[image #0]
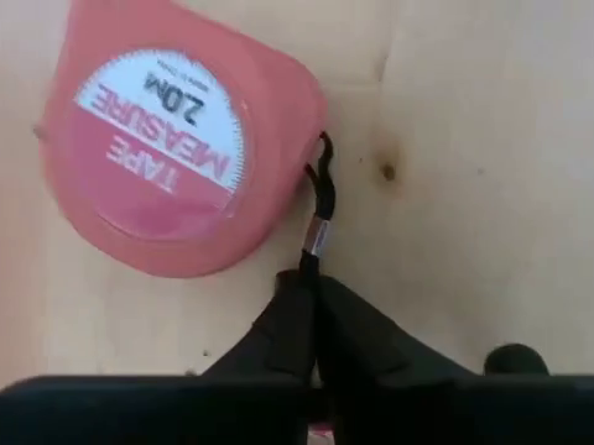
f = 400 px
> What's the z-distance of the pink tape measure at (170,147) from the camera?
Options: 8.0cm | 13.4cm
8.0cm
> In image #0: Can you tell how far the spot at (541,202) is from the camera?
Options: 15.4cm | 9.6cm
9.6cm
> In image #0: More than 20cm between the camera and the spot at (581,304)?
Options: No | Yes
No
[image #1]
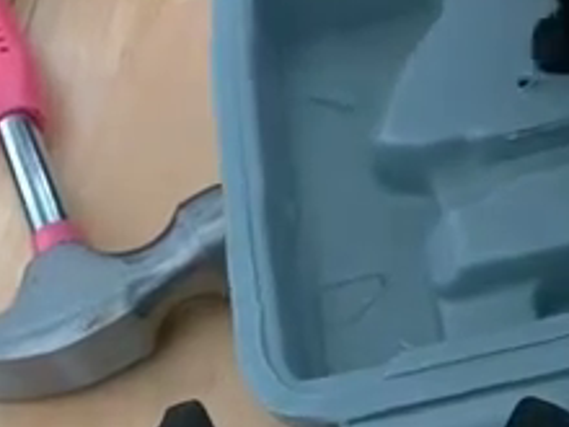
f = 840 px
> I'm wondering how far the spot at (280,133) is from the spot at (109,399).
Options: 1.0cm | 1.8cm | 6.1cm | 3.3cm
6.1cm
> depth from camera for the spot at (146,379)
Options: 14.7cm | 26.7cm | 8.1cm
14.7cm
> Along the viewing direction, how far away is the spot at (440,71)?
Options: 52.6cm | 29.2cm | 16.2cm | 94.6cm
16.2cm
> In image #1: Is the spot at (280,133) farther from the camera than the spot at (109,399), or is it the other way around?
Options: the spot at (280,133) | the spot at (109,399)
the spot at (280,133)
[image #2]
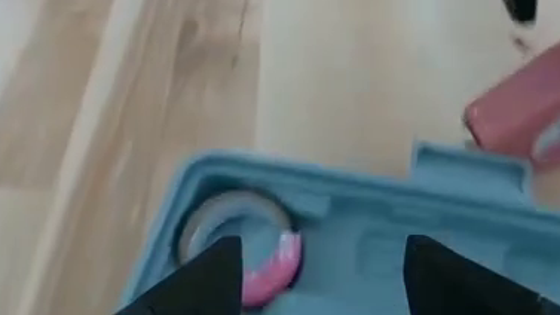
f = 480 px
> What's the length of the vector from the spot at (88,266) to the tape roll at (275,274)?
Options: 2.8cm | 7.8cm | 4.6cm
7.8cm
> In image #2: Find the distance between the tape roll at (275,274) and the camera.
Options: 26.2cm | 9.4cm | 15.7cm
15.7cm
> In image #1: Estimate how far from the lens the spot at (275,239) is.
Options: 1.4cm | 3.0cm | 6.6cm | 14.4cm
14.4cm
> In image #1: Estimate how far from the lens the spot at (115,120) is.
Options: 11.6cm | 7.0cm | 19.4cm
19.4cm
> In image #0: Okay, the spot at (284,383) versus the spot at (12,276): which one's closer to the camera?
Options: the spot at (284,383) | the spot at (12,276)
the spot at (284,383)
